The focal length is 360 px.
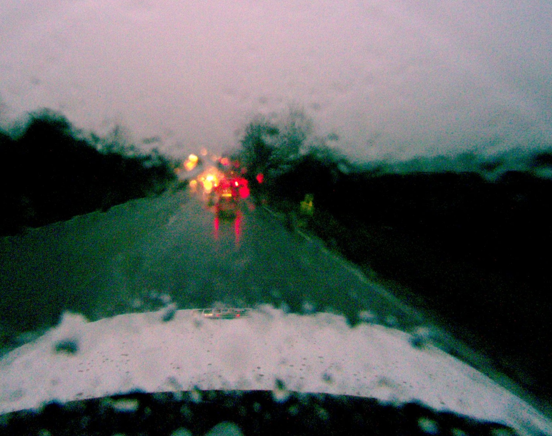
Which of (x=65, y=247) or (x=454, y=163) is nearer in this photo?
(x=65, y=247)

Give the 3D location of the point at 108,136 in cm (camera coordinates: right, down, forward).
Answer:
(-1702, -800, 3343)

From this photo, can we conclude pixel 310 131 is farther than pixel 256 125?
No

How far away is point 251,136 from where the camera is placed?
47293mm

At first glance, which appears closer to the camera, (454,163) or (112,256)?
(112,256)

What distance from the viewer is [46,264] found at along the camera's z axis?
19.0 ft

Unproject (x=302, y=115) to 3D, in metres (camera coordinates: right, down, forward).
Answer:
(2.39, -9.46, 33.28)

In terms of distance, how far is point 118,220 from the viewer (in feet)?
39.9

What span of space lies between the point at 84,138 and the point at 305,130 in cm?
1953

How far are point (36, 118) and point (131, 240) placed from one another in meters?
18.8

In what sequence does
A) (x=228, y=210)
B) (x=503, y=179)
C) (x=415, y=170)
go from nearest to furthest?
(x=503, y=179) < (x=415, y=170) < (x=228, y=210)

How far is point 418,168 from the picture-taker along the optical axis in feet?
47.9

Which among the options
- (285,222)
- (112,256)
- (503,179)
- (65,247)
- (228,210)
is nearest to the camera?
(112,256)

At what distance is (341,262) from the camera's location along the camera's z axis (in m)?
6.68

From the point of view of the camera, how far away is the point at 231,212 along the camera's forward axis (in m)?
18.7

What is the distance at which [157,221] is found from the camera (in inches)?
464

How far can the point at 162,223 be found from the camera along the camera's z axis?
1138cm

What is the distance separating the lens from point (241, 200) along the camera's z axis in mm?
18624

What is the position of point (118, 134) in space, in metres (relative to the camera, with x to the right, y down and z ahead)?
(-16.22, -8.37, 34.01)

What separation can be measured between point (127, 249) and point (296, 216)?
6790 millimetres

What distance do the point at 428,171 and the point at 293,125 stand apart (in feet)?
69.5

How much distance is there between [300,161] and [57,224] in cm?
1938

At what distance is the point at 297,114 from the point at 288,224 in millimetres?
24388
